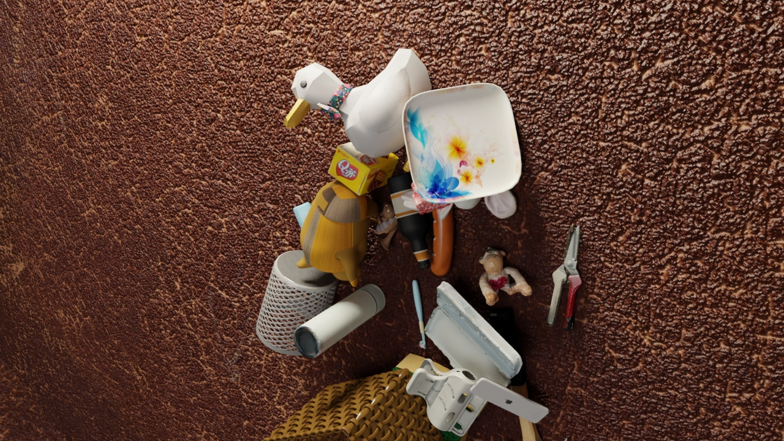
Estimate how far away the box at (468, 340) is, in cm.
106.8
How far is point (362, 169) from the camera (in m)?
1.042
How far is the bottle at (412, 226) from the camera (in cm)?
106.1
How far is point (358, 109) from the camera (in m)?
0.918
